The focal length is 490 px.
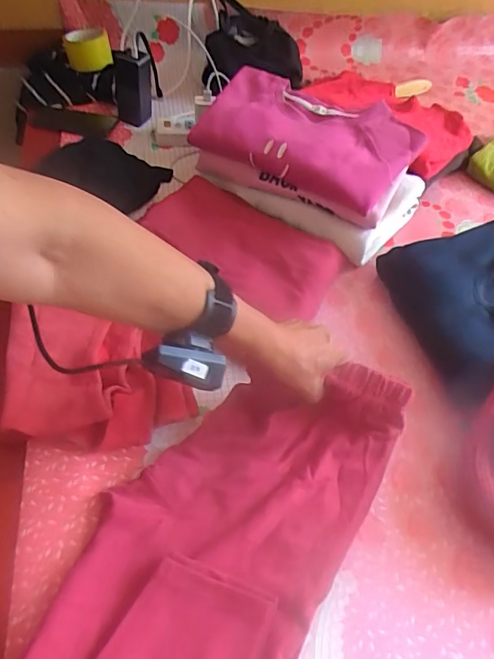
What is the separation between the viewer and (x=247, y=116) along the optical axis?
31.25 inches

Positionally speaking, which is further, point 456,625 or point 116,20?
point 116,20

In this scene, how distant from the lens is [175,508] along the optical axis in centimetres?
53.7

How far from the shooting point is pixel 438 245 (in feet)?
2.48

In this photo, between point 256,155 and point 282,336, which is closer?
point 282,336

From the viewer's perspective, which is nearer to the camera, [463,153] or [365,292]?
[365,292]

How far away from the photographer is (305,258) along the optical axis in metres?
0.76

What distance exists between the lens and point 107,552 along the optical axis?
48.7cm

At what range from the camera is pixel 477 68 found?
132.6 centimetres

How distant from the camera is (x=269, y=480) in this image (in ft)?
1.83

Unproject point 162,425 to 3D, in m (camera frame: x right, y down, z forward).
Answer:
(-0.104, 0.116, 0.600)

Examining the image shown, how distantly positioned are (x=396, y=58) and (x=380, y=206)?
72.8cm

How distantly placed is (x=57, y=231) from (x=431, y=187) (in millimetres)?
815

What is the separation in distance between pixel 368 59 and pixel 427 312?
0.82 m

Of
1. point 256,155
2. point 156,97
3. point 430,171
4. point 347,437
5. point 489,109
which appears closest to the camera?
point 347,437

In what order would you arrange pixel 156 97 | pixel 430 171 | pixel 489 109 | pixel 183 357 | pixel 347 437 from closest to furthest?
1. pixel 183 357
2. pixel 347 437
3. pixel 430 171
4. pixel 156 97
5. pixel 489 109

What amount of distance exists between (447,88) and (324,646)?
47.63 inches

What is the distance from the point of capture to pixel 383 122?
79.4cm

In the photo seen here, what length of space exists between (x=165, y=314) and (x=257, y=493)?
10.14 inches

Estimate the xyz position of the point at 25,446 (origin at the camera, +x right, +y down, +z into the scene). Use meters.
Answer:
(-0.253, 0.133, 0.562)

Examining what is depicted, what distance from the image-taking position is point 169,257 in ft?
1.26

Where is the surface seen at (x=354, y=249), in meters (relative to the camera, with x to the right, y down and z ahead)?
(0.172, -0.127, 0.785)

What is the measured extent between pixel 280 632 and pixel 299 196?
0.59 m
